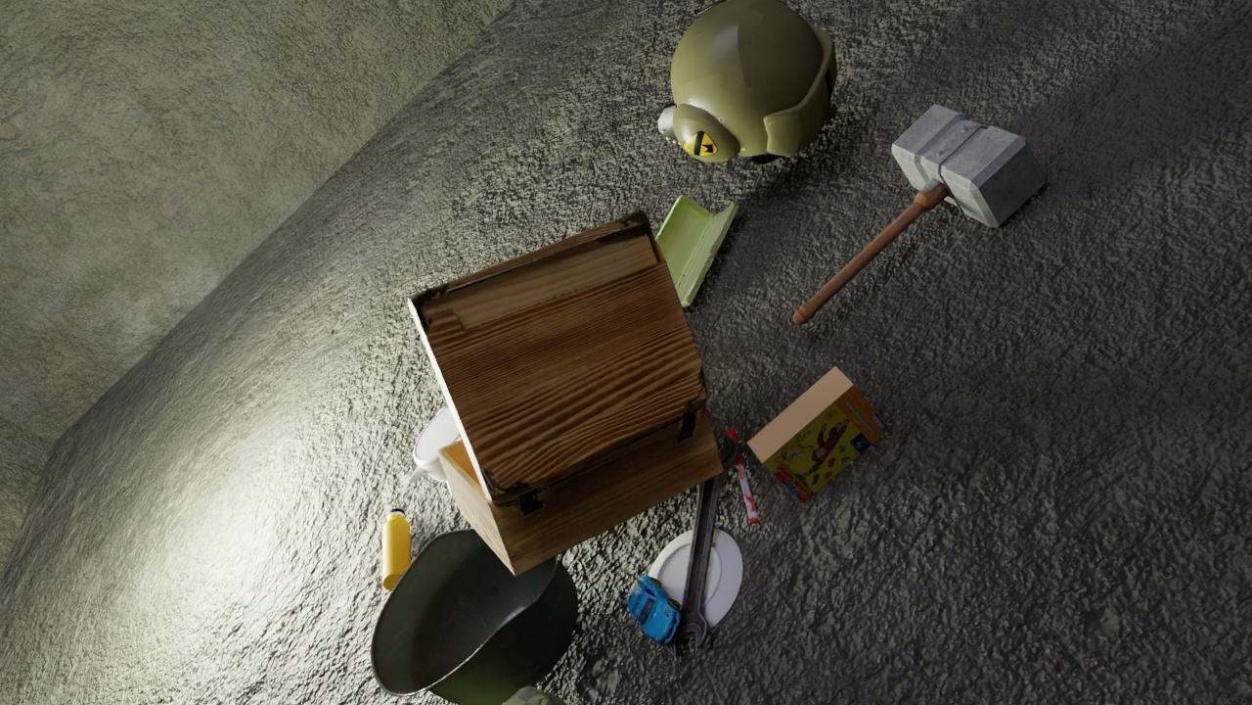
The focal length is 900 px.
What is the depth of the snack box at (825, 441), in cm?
97.7
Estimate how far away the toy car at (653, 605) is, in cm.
100.1
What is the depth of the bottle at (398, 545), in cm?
140.6
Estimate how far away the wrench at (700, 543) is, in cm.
103.1
